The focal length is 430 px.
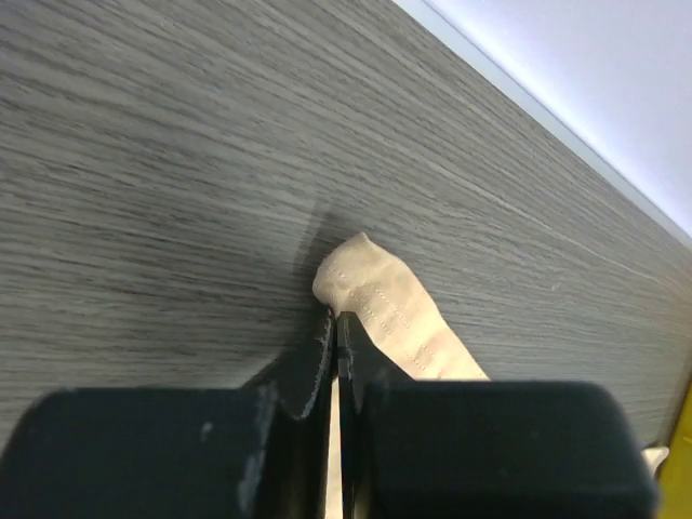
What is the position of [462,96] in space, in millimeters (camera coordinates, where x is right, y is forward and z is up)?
(45, 167, 65)

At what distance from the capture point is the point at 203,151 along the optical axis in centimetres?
11.5

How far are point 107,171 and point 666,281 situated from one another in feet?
1.38

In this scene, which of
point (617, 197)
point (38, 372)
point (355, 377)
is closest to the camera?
point (355, 377)

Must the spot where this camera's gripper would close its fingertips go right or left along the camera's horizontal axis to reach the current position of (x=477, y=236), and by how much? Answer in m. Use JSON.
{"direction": "right", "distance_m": 0.063}

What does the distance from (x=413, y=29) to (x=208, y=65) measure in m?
0.07

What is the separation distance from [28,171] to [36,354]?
44 mm

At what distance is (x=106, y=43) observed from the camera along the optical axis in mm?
97

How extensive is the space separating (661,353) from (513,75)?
0.35 metres

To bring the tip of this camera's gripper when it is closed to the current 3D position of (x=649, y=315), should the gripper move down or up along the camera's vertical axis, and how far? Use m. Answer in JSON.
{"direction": "down", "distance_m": 0.027}

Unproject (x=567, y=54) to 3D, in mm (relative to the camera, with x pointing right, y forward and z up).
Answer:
(91, 173, 86)

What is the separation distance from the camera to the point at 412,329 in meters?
0.17

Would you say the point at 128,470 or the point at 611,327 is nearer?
the point at 128,470

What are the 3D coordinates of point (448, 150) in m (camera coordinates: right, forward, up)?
(0.040, 0.169, 0.044)

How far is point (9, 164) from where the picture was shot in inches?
3.63

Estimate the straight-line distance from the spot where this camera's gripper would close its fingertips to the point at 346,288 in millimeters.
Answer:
11

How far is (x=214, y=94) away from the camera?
0.372 ft

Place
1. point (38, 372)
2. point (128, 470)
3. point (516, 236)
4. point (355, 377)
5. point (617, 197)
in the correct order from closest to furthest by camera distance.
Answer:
point (128, 470), point (355, 377), point (38, 372), point (516, 236), point (617, 197)

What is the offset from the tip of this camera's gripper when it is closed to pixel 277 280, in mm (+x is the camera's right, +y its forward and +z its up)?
(-19, -11, 12)

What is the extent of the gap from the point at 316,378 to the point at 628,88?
20.1 cm

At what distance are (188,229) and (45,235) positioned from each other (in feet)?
0.11

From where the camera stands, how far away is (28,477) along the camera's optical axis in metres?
0.03

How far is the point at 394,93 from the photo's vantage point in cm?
14.7

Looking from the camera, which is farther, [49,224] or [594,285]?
[594,285]

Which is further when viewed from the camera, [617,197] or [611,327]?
[611,327]

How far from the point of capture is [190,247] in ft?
0.39

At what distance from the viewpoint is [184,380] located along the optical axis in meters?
0.13
